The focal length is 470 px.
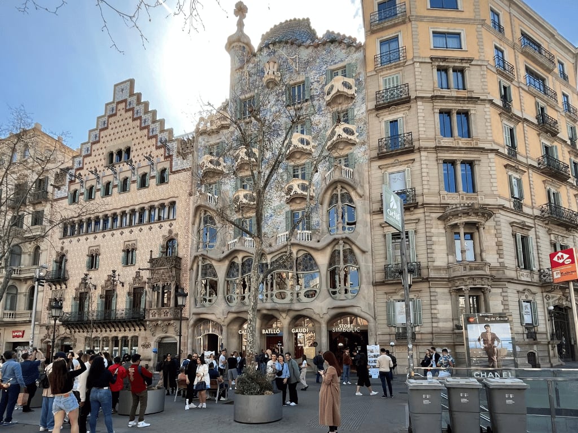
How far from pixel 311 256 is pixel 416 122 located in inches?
397

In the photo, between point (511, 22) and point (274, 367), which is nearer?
point (274, 367)

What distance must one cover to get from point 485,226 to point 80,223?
105 feet

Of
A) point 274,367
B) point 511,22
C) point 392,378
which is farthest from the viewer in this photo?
point 511,22

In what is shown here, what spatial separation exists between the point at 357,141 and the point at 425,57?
21.5 feet

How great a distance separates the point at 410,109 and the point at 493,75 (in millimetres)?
6041

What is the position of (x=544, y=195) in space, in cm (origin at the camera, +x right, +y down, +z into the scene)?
(1670, -134, 3077)

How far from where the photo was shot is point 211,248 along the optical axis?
33.0 meters

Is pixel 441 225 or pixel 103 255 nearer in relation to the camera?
pixel 441 225

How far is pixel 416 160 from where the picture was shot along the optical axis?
1073 inches

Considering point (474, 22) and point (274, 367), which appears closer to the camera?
point (274, 367)

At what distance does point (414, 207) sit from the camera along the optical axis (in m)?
26.5

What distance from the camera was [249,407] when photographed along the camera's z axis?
39.8 feet

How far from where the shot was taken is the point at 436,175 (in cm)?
2697

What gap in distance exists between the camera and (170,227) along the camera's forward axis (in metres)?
35.0

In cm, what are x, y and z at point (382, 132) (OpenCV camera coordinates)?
(576, -517, 2892)

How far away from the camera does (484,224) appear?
25594mm

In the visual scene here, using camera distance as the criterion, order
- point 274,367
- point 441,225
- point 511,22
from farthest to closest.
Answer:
1. point 511,22
2. point 441,225
3. point 274,367

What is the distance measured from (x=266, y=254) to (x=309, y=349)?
6485 mm

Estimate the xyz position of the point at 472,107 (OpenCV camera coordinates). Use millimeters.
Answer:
(10891, -6461, 28047)

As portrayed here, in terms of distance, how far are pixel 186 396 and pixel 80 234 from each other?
28651 mm

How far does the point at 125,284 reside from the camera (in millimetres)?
35719

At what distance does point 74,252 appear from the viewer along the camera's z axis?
129ft
